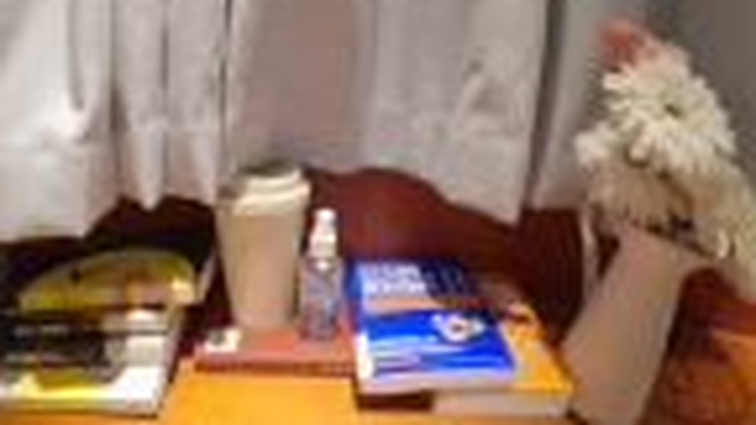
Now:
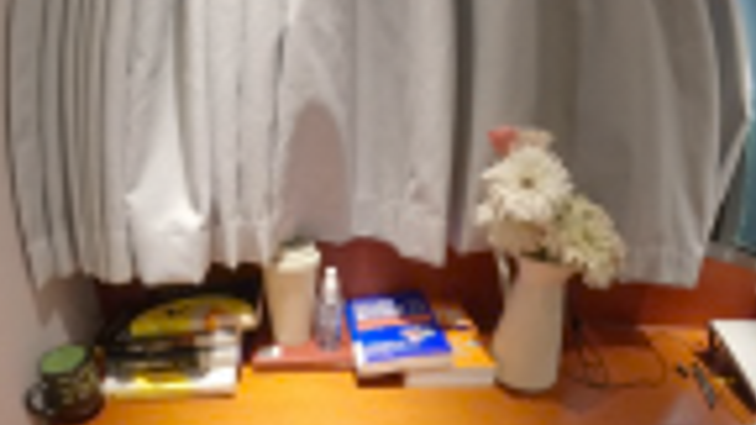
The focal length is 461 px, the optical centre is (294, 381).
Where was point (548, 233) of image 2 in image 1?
[697, 199]
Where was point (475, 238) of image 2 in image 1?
[563, 186]
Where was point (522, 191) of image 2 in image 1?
[670, 120]
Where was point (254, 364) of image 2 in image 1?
[197, 361]
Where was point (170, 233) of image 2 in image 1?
[34, 150]
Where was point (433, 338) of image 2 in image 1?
[483, 336]
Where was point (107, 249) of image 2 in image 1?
out of view
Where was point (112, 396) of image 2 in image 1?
out of view
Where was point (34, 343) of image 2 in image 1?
out of view
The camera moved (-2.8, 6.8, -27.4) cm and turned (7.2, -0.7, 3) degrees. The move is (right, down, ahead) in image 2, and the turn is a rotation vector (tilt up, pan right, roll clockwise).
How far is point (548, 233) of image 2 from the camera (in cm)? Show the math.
Same point in image 1: (697, 199)
Lens distortion: too large to triangulate
Estimated depth ~ 50.0 cm
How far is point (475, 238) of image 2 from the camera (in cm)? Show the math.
Same point in image 1: (563, 186)
Lens distortion: too large to triangulate
Estimated depth ~ 66.9 cm
